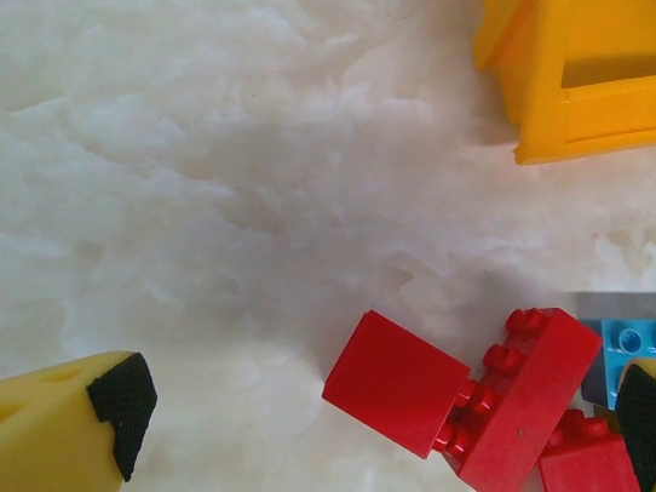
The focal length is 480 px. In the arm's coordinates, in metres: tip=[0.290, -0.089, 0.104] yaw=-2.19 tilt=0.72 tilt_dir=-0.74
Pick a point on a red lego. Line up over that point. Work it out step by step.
Red lego: pixel (391, 379)
Where the gripper would land: (361, 361)
Error right in the image: about 0.009 m
Error up in the image: about -0.006 m
Image right, in the arm's axes = (cos(yaw), sin(yaw)) = (cos(-2.19), sin(-2.19)) = (-0.580, -0.814)
Image up, in the arm's axes = (-sin(yaw), cos(yaw)) = (0.814, -0.580)
Move = error right * image right + error up * image up = 0.009 * (-0.580, -0.814) + (-0.006) * (0.814, -0.580) = (-0.010, -0.004) m
New position = tip + move = (0.290, -0.089) + (-0.010, -0.004) = (0.280, -0.093) m
Length of the move = sqrt((-0.010)^2 + (-0.004)^2) = 0.011 m
Lined up before moving (within 0.02 m)? 0.011 < 0.02, so yes
